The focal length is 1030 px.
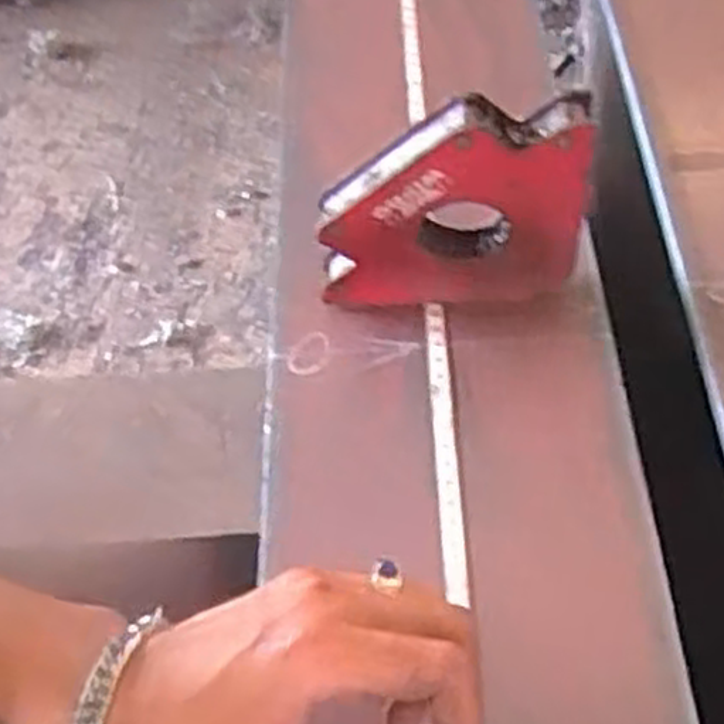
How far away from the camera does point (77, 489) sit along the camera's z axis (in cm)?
113.1

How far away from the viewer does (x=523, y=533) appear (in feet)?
1.628

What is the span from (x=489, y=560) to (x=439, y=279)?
5.91 inches

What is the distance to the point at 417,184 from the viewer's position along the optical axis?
19.22 inches

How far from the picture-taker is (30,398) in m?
1.171

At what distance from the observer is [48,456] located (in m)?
1.146

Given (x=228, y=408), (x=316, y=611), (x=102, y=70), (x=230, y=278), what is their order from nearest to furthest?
1. (x=316, y=611)
2. (x=228, y=408)
3. (x=230, y=278)
4. (x=102, y=70)

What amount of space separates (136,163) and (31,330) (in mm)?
380

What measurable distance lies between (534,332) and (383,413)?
0.093 metres

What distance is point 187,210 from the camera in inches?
72.37

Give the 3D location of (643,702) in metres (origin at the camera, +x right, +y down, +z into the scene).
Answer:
(0.117, 0.139, 0.443)

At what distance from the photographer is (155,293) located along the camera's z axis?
5.694ft

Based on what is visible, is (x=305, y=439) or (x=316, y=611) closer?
(x=316, y=611)

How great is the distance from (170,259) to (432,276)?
1.277 m

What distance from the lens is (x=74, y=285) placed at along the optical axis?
174.7cm

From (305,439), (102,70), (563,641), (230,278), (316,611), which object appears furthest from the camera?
(102,70)

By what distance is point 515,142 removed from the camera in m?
0.474

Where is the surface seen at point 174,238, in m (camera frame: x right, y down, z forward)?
(-0.322, -0.217, 1.818)

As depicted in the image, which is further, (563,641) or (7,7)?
(7,7)

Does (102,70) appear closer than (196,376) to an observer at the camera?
No

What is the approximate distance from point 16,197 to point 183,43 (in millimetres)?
435

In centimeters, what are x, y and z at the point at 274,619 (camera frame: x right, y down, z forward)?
(-2.9, 8.6, 37.6)

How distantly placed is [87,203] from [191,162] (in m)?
0.202
